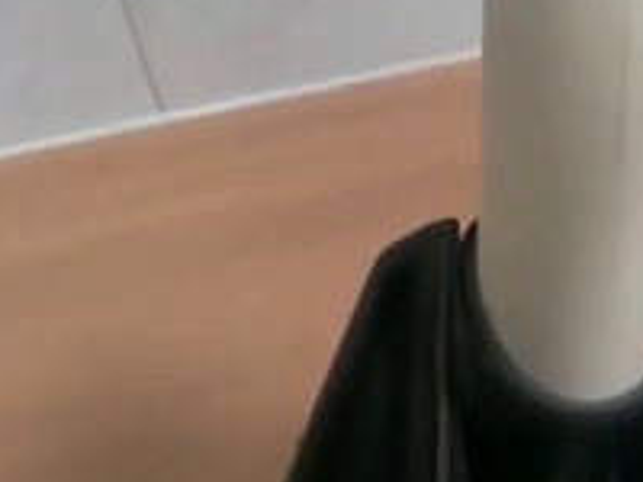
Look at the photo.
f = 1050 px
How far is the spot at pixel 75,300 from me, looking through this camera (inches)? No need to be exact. 21 inches
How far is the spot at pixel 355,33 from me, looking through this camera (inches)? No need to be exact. 25 inches
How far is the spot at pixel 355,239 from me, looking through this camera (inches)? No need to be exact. 21 inches
